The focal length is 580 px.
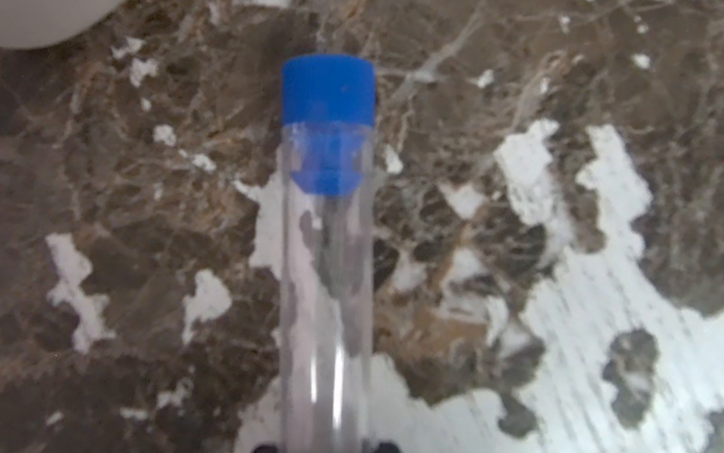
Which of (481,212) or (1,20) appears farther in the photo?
(481,212)

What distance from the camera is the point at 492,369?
0.341 feet

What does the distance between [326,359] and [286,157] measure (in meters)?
0.032

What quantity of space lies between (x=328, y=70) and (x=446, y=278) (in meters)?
0.039

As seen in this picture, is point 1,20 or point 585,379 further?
point 585,379

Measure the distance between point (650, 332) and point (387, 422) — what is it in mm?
47

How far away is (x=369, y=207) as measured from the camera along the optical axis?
0.100 metres

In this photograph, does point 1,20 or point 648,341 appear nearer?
point 1,20

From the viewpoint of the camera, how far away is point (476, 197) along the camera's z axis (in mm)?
103

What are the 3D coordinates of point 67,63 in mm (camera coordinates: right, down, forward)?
(-56, -29, 102)

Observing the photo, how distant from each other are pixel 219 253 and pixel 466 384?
0.048 m

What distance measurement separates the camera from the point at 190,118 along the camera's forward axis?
102mm

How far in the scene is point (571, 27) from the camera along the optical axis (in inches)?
4.04

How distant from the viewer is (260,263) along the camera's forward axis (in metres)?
0.103

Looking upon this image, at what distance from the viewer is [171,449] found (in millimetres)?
104

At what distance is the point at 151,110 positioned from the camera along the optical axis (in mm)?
102

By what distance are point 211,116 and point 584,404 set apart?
0.079 metres

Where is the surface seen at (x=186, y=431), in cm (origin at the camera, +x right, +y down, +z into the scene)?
(-3.1, 3.2, 10.4)

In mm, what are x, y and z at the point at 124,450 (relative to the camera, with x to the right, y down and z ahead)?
(-42, 36, 104)

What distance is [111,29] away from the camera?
0.102 m

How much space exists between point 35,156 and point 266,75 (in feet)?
0.148
